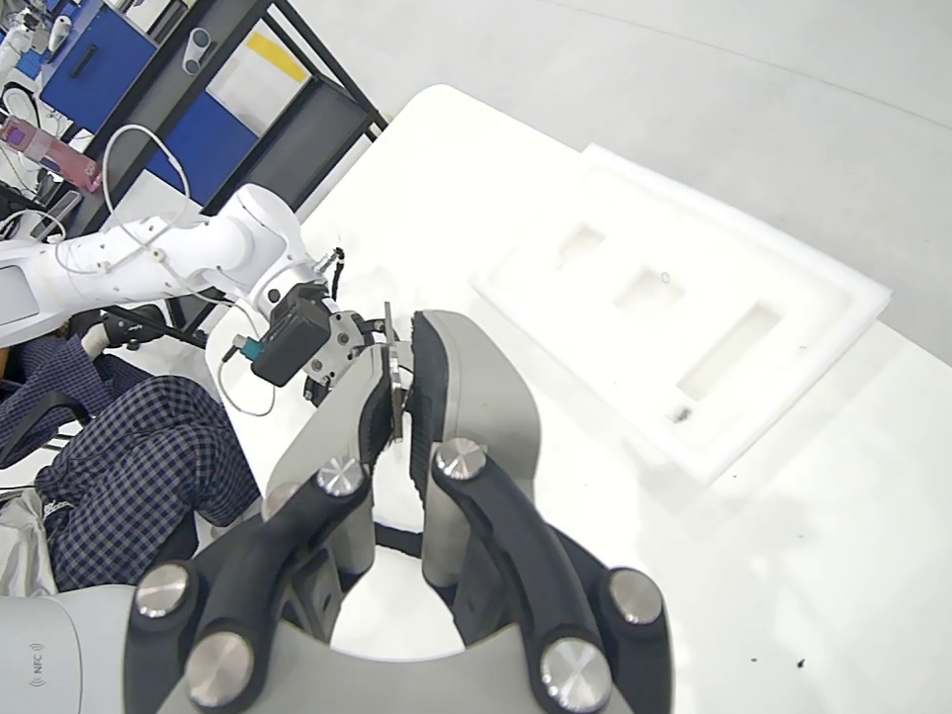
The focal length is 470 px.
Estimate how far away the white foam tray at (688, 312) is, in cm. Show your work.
Real size: about 29.3 cm
Edge pixels: (567, 188), (800, 395)
Size in the image = sqrt((800 - 567)^2 + (395 - 188)^2) = 312 px
Depth = focal length * real size / size in the image = 470 * 29.3 / 312 = 44.1 cm
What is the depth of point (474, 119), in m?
0.672
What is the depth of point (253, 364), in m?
0.367
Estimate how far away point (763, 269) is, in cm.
38.6
